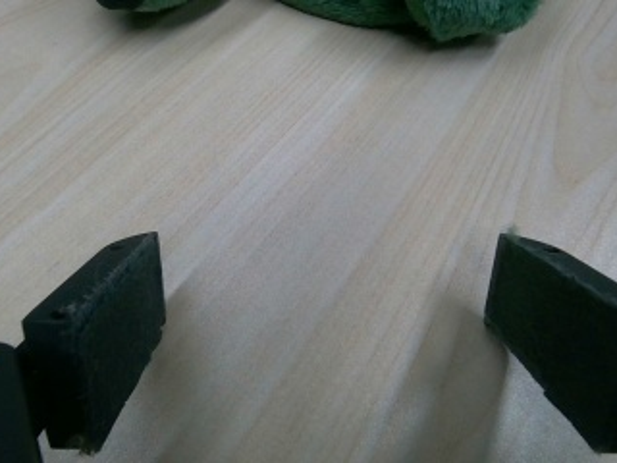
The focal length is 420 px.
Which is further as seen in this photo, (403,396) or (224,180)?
(224,180)

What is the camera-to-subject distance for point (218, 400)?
9.4cm

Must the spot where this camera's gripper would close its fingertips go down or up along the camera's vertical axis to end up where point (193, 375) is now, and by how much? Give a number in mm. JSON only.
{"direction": "down", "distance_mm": 26}

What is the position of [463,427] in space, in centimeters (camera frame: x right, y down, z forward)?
(3.4, 4.3, 9.4)

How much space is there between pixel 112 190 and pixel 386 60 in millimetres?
101

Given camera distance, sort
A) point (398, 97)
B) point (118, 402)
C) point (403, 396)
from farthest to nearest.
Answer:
1. point (398, 97)
2. point (403, 396)
3. point (118, 402)

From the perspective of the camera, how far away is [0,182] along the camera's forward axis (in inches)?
4.66

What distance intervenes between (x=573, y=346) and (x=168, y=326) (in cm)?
8.4

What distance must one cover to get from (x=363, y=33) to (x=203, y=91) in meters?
0.063

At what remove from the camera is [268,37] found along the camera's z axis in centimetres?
15.1

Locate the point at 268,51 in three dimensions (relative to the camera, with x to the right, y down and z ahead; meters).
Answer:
(-0.014, -0.064, 0.148)

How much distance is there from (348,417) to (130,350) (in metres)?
0.050

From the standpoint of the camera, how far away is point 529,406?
0.317ft

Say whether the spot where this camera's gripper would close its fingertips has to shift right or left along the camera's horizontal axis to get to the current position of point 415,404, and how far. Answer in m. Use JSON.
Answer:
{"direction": "right", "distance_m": 0.020}

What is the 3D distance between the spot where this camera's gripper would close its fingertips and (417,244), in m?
0.025

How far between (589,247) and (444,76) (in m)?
0.071

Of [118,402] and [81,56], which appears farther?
[81,56]

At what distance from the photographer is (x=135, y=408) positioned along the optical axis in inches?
3.63

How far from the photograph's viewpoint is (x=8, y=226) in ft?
0.366

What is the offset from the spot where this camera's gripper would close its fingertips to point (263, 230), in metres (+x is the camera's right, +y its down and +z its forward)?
(-0.017, -0.008, 0.001)

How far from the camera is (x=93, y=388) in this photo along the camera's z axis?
2.41 inches

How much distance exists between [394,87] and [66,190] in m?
0.108

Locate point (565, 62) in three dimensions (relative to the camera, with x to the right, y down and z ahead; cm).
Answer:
(9.1, -6.0, 15.1)

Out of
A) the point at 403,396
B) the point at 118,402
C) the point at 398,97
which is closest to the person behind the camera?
the point at 118,402

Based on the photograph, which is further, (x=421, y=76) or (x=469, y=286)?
(x=421, y=76)

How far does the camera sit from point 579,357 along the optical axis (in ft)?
0.220

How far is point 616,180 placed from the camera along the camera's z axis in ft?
0.419
